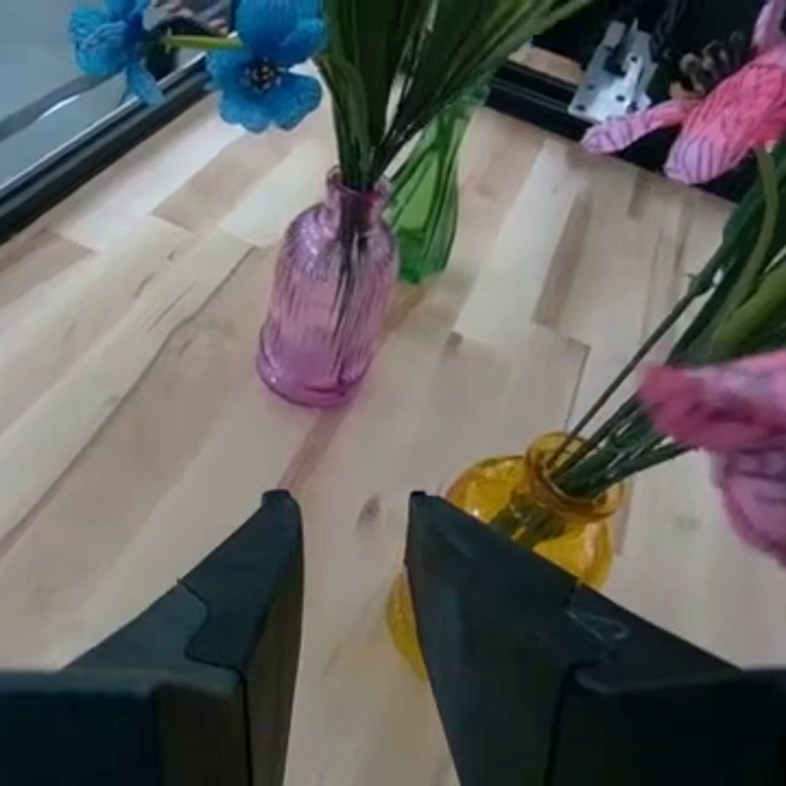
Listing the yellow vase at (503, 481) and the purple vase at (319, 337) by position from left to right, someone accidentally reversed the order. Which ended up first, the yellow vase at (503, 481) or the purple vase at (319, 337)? The yellow vase
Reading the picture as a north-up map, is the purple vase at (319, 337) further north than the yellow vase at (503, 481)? Yes
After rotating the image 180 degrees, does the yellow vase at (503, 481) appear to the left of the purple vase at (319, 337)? Yes
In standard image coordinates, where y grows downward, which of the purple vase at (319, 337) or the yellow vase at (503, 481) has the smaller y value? The purple vase
